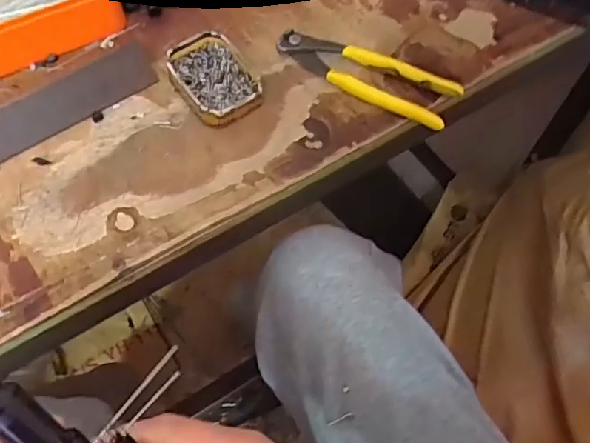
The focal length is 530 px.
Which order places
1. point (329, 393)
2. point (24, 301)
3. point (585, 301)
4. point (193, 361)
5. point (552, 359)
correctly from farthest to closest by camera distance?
point (193, 361) → point (552, 359) → point (585, 301) → point (329, 393) → point (24, 301)

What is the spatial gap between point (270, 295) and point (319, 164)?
11.9 cm

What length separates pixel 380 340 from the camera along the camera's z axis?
16.11 inches

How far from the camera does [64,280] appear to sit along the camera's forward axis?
0.378 metres

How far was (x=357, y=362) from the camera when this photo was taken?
16.11 inches

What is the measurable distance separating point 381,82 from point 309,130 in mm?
82

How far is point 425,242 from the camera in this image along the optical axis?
95.4 cm

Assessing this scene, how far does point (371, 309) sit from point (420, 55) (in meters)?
0.234

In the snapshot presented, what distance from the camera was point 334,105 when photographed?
0.452 meters

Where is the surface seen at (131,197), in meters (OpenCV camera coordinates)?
(-0.130, -0.019, 0.413)

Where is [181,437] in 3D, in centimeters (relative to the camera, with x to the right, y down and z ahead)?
(-5.3, 10.2, 24.6)

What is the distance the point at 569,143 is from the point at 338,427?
0.575 m

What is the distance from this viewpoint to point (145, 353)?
1.063 m

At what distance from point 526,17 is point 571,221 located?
23.8 centimetres

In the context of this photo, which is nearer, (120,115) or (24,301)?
(24,301)

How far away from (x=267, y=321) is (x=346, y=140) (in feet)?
0.555

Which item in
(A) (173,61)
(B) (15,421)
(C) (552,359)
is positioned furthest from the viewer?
(C) (552,359)

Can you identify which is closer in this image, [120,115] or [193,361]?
[120,115]

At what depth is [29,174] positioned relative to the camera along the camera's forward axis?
423mm

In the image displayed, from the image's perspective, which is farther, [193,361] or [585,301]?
[193,361]

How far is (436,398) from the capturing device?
40.9cm

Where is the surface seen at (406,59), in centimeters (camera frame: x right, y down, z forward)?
(9.9, -14.4, 47.3)

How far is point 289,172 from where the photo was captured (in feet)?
1.391
